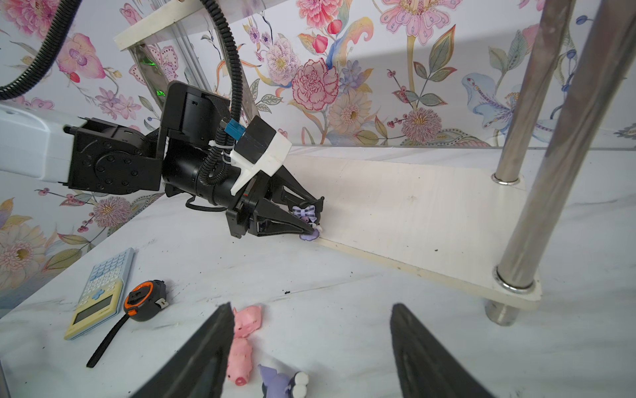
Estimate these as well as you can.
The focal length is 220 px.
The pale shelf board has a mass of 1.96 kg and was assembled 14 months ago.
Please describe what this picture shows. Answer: A robot arm with a black gripper holds a small object at the edge of a pale shelf with metal posts, while several other items lie on a white marbled surface before a floral backdrop.
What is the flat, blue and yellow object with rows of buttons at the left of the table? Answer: A calculator
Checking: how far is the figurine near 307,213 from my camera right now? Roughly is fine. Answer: 0.29 m.
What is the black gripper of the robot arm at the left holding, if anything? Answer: A small purple and white object
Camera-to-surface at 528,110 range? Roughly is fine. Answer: 0.26 m.
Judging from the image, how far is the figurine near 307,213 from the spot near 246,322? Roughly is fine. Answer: 0.16 m.
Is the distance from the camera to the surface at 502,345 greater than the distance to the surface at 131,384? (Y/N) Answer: N.
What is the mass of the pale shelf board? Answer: The mass of the pale shelf board is 1.96 kg.
